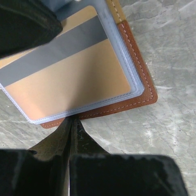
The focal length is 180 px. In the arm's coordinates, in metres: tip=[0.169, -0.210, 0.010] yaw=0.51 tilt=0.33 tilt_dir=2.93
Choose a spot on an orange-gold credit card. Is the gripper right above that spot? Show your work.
Orange-gold credit card: pixel (70, 78)
Where the gripper would land: (74, 116)
Error right in the picture ≈ 0.002 m
Error up in the picture ≈ 0.047 m
Picture right, in the arm's axes = (cos(yaw), sin(yaw)) = (cos(0.51), sin(0.51)) = (0.873, 0.488)
Picture up, in the arm's axes = (-sin(yaw), cos(yaw)) = (-0.488, 0.873)
Move = error right × picture right + error up × picture up = 0.002 × (0.873, 0.488) + 0.047 × (-0.488, 0.873) = (-0.021, 0.042) m
Target = tip + move = (0.169, -0.210) + (-0.021, 0.042) = (0.148, -0.168) m
Length of the move = √((-0.021)² + 0.042²) = 0.047 m
Lined up (within 0.02 m)? 0.047 ≥ 0.02, so no
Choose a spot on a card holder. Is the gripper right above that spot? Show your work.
Card holder: pixel (138, 100)
Where the gripper would land: (74, 116)
Error right in the picture ≈ 0.047 m
Error up in the picture ≈ 0.033 m
Picture right, in the arm's axes = (cos(yaw), sin(yaw)) = (cos(0.51), sin(0.51)) = (0.873, 0.488)
Picture up, in the arm's axes = (-sin(yaw), cos(yaw)) = (-0.488, 0.873)
Move = error right × picture right + error up × picture up = 0.047 × (0.873, 0.488) + 0.033 × (-0.488, 0.873) = (0.025, 0.052) m
Target = tip + move = (0.169, -0.210) + (0.025, 0.052) = (0.194, -0.158) m
Length of the move = √(0.025² + 0.052²) = 0.058 m
Lined up (within 0.02 m)? 0.058 ≥ 0.02, so no
